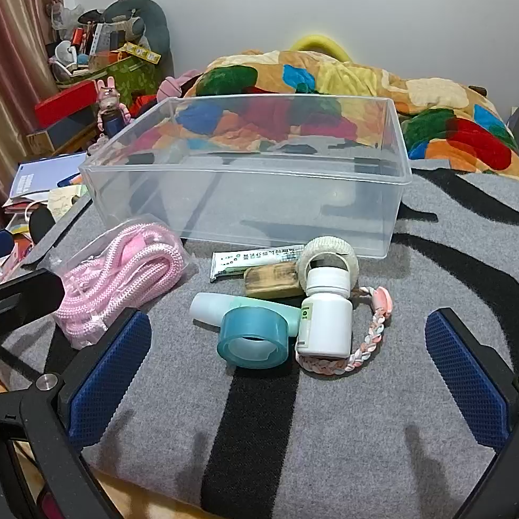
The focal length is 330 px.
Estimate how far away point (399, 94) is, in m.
0.783
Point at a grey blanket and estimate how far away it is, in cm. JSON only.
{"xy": [371, 455], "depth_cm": 12.8}
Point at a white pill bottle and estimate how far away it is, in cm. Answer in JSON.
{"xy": [326, 309], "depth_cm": 16.8}
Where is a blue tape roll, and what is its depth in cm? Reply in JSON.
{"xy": [253, 333], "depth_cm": 15.6}
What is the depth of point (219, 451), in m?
0.136
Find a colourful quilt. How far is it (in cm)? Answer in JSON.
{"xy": [447, 121], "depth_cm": 66.1}
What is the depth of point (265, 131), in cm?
35.4
